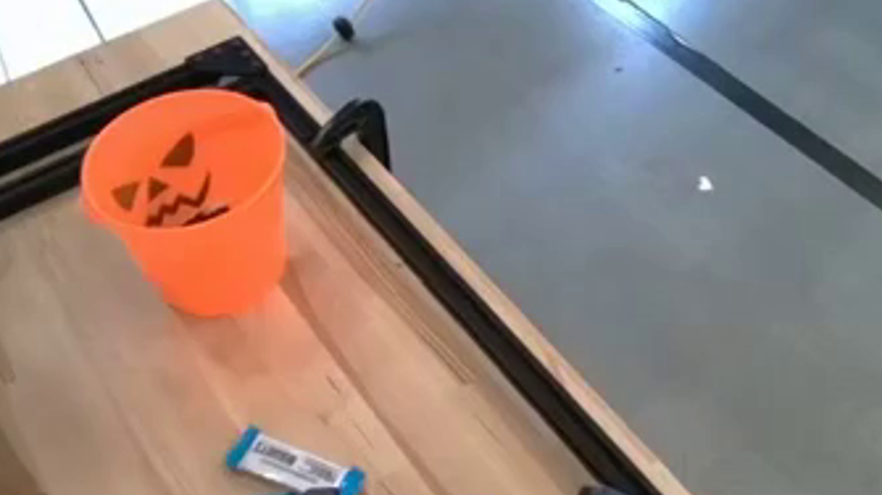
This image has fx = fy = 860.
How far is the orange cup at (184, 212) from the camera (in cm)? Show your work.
Actual size ≈ 16.9 cm
Edges: (184, 90), (184, 309)
Size in pixels = 309 - 90 = 219 px
Depth = focal length × actual size / size in pixels = 860 × 16.9 / 219 = 66.4 cm
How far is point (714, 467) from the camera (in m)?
1.530
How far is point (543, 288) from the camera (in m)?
1.781
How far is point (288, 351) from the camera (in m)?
0.654
